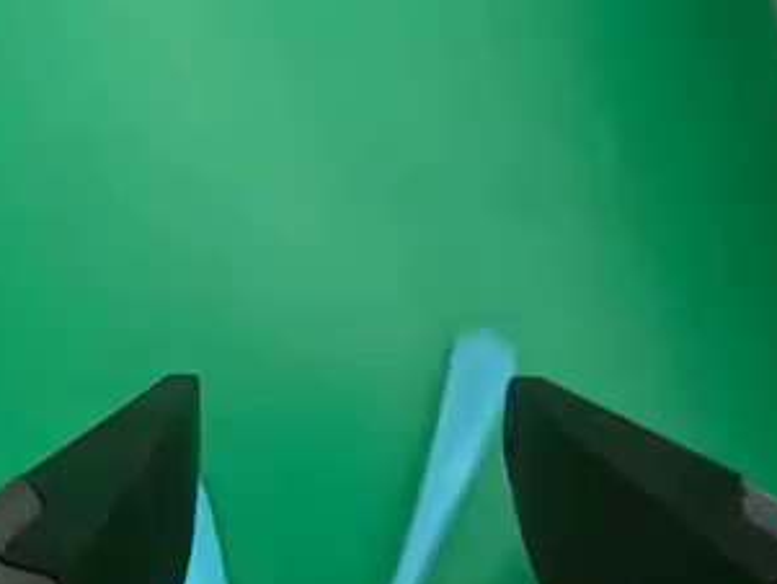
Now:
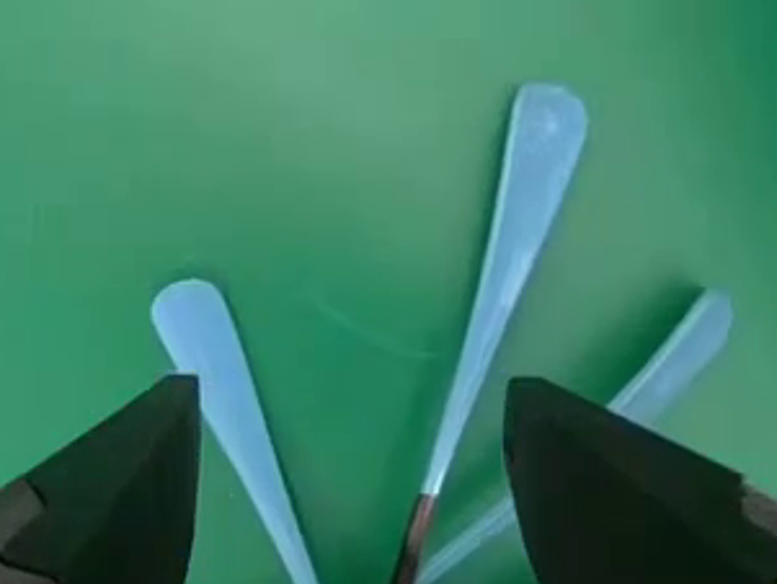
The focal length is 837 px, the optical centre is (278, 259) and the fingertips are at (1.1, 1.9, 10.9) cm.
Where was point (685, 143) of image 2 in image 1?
[596, 380]
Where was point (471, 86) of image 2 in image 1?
[422, 317]
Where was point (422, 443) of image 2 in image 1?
out of view
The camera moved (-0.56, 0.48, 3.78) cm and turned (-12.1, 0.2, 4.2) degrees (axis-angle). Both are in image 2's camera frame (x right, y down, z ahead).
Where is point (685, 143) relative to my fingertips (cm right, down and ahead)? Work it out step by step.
Match in image 1: (596, 380)
Lens distortion: small
Without the rotation = (596, 380) rotated by (12.1, -0.2, -4.2) degrees = (593, 179)
Shift in x = 593 - 685 = -92 px
Pixels from centre = 593 - 278 = 315 px
Depth = (focal length * move right - pixels from centre * move ahead) / shift = (837 * (-0.56) - 315 * 3.78) / (-92) = (-468.72 - 1190.7) / (-92) = -1659.42 / (-92) = 18.0 cm
Right of the camera = (x - centre x) * depth / focal length = (685 - 278) * 18.0 / 837 = 8.8 cm
Down from the camera = (y - centre y) * depth / focal length = (143 - 259) * 18.0 / 837 = -2.5 cm
Offset = (right, down, depth) - fingertips = (8.8, -2.5, 18.0) - (1.1, 1.9, 10.9) = (7.7, -4.4, 7.1) cm
Is that point where the fingertips would close? no
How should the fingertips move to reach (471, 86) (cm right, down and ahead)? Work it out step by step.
Match in image 1: (422, 317)
Lens distortion: small
Without the rotation = (422, 317) rotated by (12.1, -0.2, -4.2) degrees = (418, 129)
Shift in x = 418 - 471 = -53 px
Pixels from centre = 418 - 278 = 140 px
Depth = (focal length * move right - pixels from centre * move ahead) / shift = (837 * (-0.56) - 140 * 3.78) / (-53) = (-468.72 - 529.2) / (-53) = -997.92 / (-53) = 18.8 cm
Right of the camera = (x - centre x) * depth / focal length = (471 - 278) * 18.8 / 837 = 4.3 cm
Down from the camera = (y - centre y) * depth / focal length = (86 - 259) * 18.8 / 837 = -3.9 cm
Offset = (right, down, depth) - fingertips = (4.3, -3.9, 18.8) - (1.1, 1.9, 10.9) = (3.2, -5.8, 7.9) cm
Is that point where the fingertips would close? no
